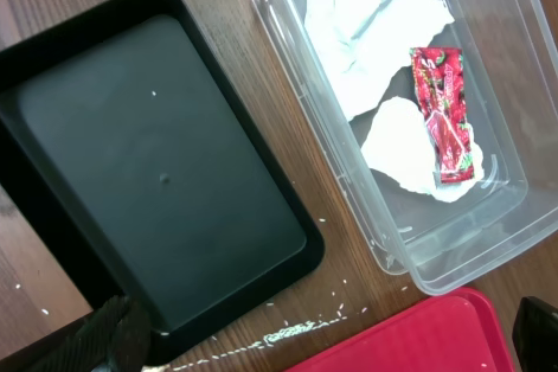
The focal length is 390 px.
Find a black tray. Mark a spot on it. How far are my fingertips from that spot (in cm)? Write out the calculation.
Where the fingertips would meet: pixel (327, 317), depth ≈ 9.5 cm
Black tray: pixel (100, 115), depth ≈ 32.8 cm
Forward = object depth - fingertip depth = 32.8 - 9.5 = 23.3 cm
Right of the fingertips ≈ -19.8 cm
Down from the fingertips ≈ -9.0 cm
Total distance = sqrt(forward^2 + right^2 + down^2) = sqrt(23.3^2 + (-19.8)^2 + (-9.0)^2) = 31.9 cm
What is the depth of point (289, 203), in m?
0.368
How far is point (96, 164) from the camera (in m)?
0.331
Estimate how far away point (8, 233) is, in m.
0.322
